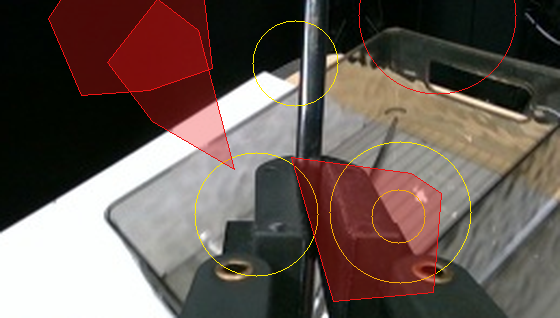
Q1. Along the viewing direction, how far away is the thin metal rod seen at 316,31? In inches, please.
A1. 3.8

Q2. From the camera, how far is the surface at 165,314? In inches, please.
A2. 11.7

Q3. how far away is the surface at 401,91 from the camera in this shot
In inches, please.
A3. 15.8

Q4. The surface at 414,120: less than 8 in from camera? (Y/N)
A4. N

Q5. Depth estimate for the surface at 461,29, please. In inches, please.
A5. 50.1

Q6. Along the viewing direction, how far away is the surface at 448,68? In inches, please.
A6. 14.4

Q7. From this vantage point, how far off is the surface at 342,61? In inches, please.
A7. 14.2

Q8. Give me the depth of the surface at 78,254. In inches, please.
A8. 13.8

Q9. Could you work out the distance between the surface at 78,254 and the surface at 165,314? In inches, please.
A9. 3.9

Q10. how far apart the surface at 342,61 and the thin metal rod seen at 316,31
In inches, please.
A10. 10.7

